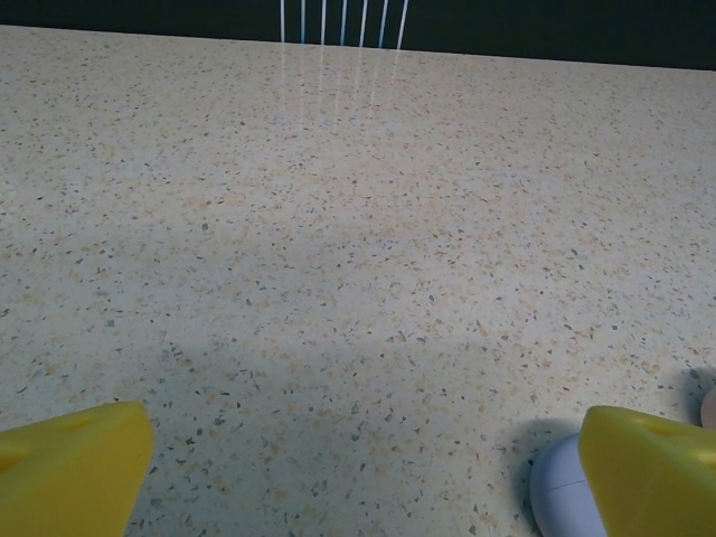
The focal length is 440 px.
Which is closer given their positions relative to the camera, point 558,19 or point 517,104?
point 517,104

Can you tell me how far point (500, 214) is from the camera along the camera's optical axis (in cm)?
27.0

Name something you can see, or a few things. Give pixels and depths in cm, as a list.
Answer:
- lilac case [563,492]: 14.7 cm

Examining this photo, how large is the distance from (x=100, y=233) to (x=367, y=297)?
14.4 centimetres

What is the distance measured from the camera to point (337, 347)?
19.6 centimetres

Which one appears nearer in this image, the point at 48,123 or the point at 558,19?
the point at 48,123

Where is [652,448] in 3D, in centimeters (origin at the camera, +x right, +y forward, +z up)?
(4.7, 6.9, -2.9)

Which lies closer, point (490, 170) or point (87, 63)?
point (490, 170)

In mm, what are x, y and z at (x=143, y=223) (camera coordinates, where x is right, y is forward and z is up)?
(-115, 233, 24)

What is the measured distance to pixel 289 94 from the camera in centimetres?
33.9

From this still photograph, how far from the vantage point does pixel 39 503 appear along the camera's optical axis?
61mm

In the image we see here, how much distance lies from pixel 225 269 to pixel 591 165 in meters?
0.271

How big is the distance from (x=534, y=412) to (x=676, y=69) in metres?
0.470

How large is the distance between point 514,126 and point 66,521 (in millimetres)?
358

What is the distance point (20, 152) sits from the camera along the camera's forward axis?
26.1 cm

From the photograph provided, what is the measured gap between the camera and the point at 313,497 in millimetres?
155

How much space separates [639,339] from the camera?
21.7cm

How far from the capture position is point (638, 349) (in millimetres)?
213
